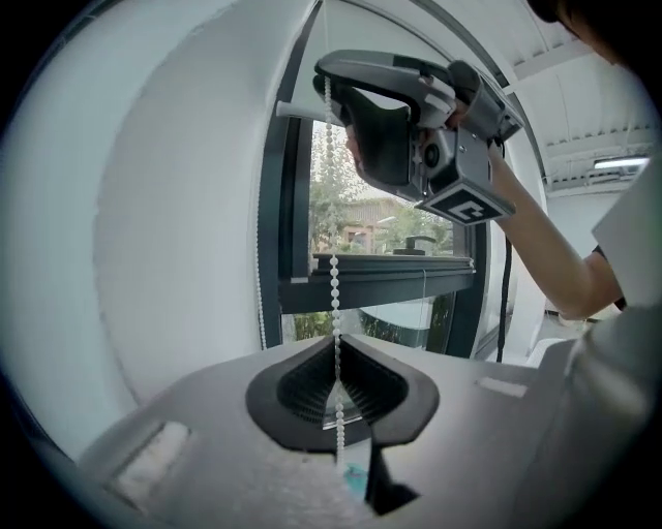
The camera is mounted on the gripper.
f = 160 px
Is the point at (473, 247) in front of the point at (445, 155), as seen from the camera? (yes/no)
No
is the point at (358, 141) nearer to camera compared to the point at (318, 246)
(yes/no)
Yes
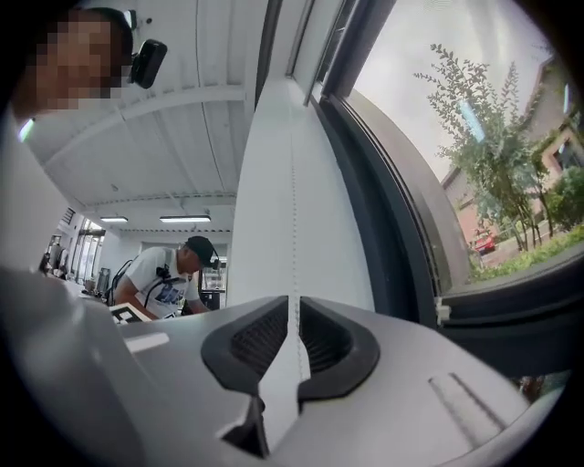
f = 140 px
Is the point at (202, 129) in front of the point at (274, 125), as seen from the camera? (yes/no)
No
is the point at (414, 255) nearer to camera compared to the point at (205, 140)
(yes/no)
Yes
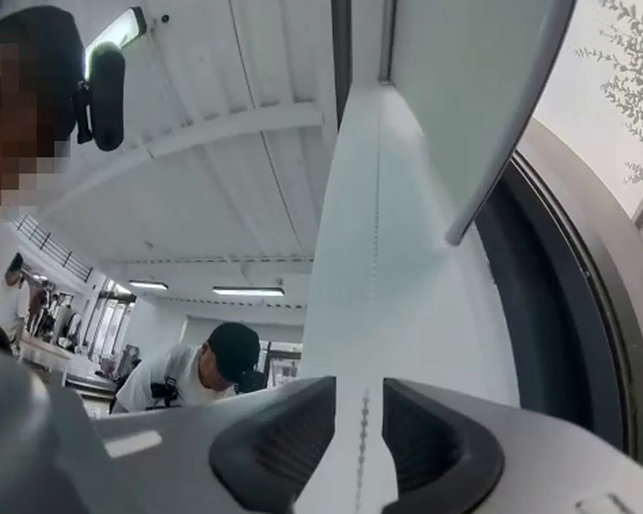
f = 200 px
Is the point at (334, 214) in front of the point at (206, 271), as seen from the camera? (yes/no)
Yes
